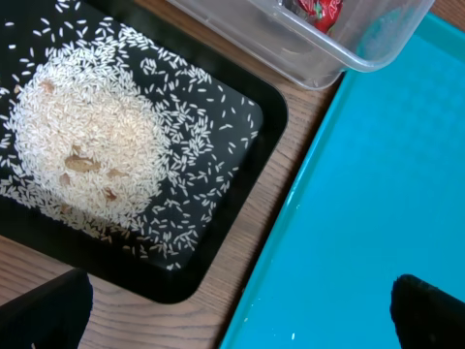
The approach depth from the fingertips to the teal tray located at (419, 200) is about 0.190m.
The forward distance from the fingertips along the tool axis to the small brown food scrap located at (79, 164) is 0.159m.
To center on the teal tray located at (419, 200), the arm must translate right.
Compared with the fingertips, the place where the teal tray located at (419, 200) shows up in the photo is higher.
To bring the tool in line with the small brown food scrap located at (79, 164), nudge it left.
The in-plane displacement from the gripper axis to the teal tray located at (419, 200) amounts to 0.170m right and 0.082m down.
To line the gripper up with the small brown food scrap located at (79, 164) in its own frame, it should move 0.131m left and 0.031m down.
